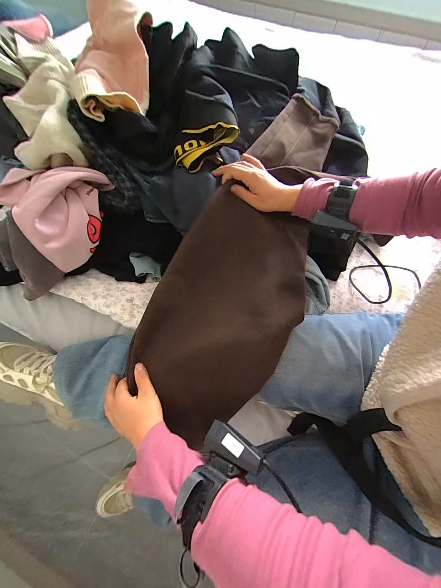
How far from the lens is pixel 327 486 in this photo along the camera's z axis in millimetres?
321

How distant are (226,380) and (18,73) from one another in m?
0.797

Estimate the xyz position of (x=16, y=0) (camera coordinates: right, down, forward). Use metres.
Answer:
(-1.370, -1.975, 1.444)

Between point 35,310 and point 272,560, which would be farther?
point 35,310

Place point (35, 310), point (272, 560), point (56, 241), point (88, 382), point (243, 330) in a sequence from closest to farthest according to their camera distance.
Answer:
point (272, 560) → point (243, 330) → point (56, 241) → point (88, 382) → point (35, 310)

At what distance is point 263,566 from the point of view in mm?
161

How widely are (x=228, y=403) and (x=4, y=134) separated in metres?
0.763

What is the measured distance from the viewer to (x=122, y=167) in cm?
41.6

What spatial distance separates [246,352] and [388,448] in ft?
0.750

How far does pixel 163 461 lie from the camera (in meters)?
0.247

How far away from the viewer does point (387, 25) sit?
142.9 cm

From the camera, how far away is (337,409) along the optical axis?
34.9 centimetres

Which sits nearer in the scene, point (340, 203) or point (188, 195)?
point (340, 203)

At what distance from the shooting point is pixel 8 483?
2.360 feet

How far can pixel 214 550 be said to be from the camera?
178mm

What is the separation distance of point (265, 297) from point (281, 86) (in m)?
0.575

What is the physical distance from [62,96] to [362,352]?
68.3cm

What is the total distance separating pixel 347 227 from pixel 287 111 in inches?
16.42

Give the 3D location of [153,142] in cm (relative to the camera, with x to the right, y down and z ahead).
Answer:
(-13.2, -30.0, 42.4)

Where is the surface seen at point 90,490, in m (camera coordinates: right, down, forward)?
(-0.434, 0.657, 0.718)

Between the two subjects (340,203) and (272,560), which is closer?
(272,560)

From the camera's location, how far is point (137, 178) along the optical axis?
427mm

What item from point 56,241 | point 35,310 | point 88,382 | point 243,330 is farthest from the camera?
point 35,310
